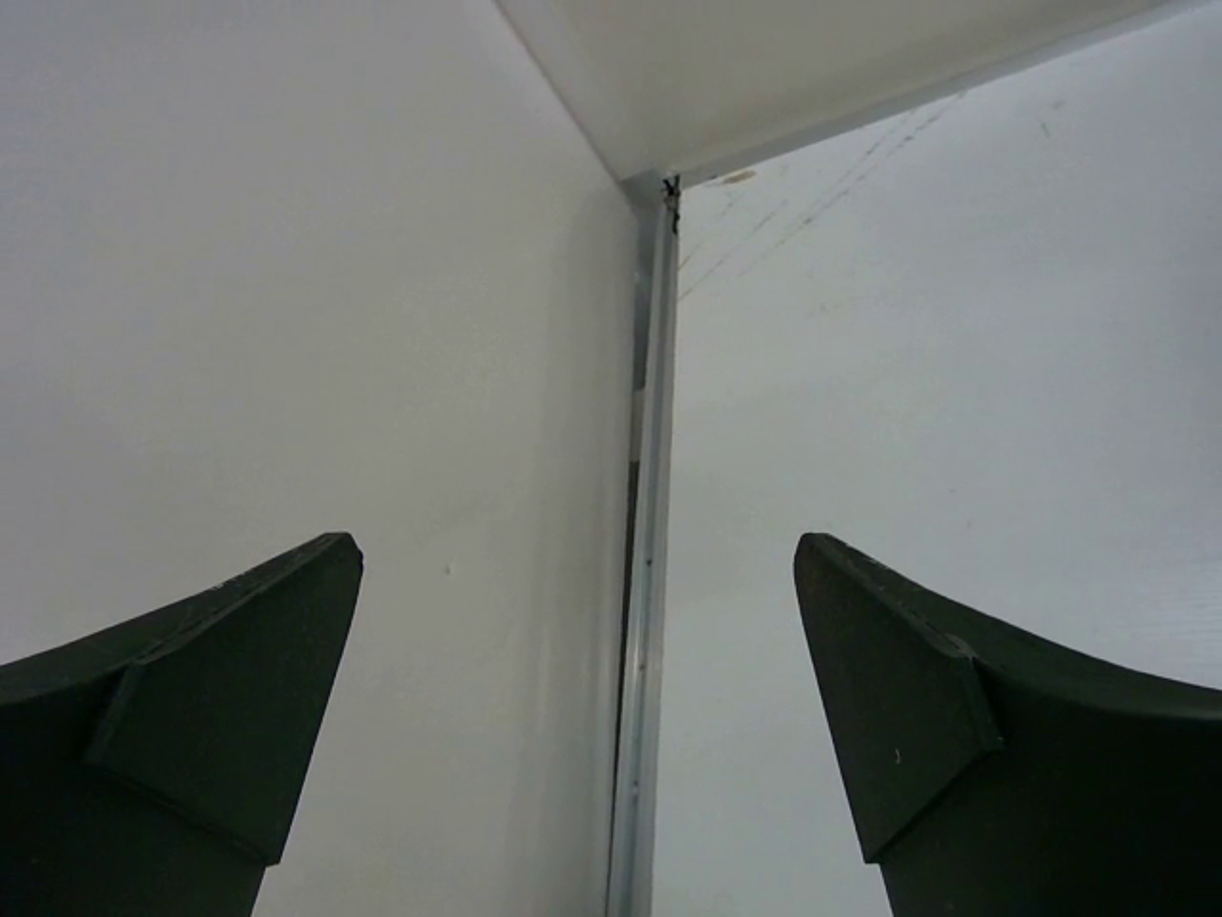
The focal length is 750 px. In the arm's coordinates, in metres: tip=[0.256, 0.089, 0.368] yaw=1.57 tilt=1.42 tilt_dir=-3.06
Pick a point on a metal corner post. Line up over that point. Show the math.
Metal corner post: at (631, 887)
Where the gripper would land: (923, 764)
Gap right in the image ≈ -0.206 m
Gap up in the image ≈ -0.062 m
Image right, in the arm's axes = (cos(yaw), sin(yaw)) = (cos(1.57), sin(1.57)) = (0.001, 1.000)
Image up, in the arm's axes = (-sin(yaw), cos(yaw)) = (-1.000, 0.001)
Move = gap right · image right + gap up · image up = -0.206 · (0.001, 1.000) + (-0.062) · (-1.000, 0.001) = (0.062, -0.206) m
New position = tip + move = (0.256, 0.089) + (0.062, -0.206) = (0.318, -0.117) m
Distance to move = √(0.062² + (-0.206)²) = 0.215 m
Lined up already (within 0.02 m)? 0.215 ≥ 0.02, so no
